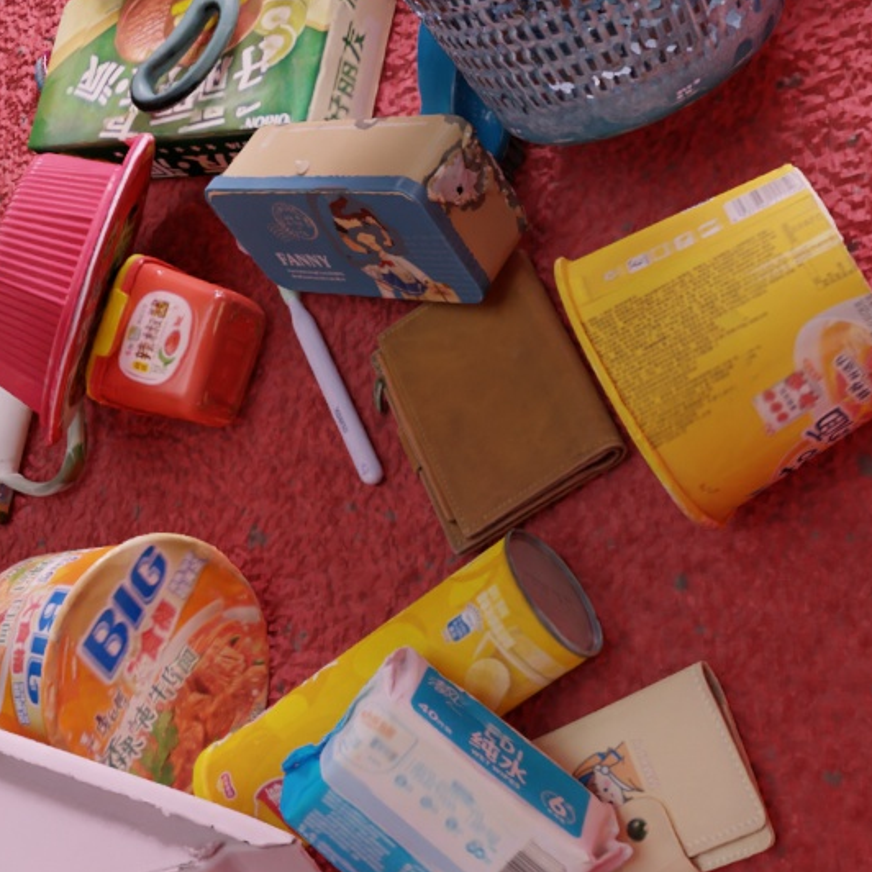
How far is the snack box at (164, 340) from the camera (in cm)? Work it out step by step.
Edges: (99, 322), (253, 370)
Physical span parallel to the image plane ≈ 9.6 cm
Span in pixels = √((253 − 99)² + (370 − 322)²) = 161 px
Focal length ≈ 1500 px
Depth = focal length × physical span ÷ span in pixels = 1500 × 9.6 ÷ 161 = 89.4 cm
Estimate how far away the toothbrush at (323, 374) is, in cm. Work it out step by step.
Edges: (288, 287), (377, 484)
Physical span parallel to the image plane ≈ 12.3 cm
Span in pixels = √((377 − 288)² + (484 − 287)²) = 216 px
Depth = focal length × physical span ÷ span in pixels = 1500 × 12.3 ÷ 216 = 85.4 cm
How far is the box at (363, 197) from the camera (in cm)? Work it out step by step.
Edges: (208, 203), (520, 203)
Physical span parallel to the image plane ≈ 16.6 cm
Span in pixels = 520 − 208 = 312 px
Depth = focal length × physical span ÷ span in pixels = 1500 × 16.6 ÷ 312 = 79.8 cm
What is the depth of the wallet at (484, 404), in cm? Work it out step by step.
Edges: (419, 305), (533, 515)
Physical span parallel to the image plane ≈ 12.3 cm
Span in pixels = √((533 − 419)² + (515 − 305)²) = 239 px
Depth = focal length × physical span ÷ span in pixels = 1500 × 12.3 ÷ 239 = 77.2 cm
